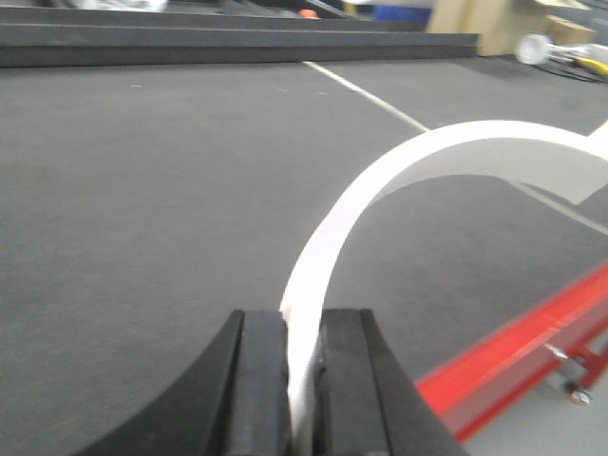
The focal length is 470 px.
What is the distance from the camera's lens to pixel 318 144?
29.34 inches

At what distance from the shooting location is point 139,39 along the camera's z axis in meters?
1.049

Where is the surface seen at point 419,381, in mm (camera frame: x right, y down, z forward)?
(115, 159, 428)

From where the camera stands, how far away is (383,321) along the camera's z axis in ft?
1.529

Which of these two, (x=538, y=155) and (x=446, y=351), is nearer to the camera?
(x=538, y=155)

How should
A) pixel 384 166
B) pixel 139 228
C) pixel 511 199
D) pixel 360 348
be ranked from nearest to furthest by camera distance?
pixel 360 348
pixel 384 166
pixel 139 228
pixel 511 199

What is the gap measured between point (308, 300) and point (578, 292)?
2.215 ft

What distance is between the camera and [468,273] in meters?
0.542

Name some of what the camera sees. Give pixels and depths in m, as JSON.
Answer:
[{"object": "white curved pipe", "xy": [446, 153], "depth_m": 0.157}]

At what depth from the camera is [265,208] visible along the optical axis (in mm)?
608

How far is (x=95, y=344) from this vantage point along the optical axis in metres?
0.401

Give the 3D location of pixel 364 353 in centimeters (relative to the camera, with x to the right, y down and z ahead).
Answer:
(1.5, 3.0, 9.6)

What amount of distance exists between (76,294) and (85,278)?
18 millimetres

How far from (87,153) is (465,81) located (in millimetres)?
995

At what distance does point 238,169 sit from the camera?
2.214ft

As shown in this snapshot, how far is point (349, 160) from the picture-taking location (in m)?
0.687

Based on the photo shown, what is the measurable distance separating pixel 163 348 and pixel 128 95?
0.565 metres

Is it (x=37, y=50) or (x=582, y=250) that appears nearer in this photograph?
(x=582, y=250)
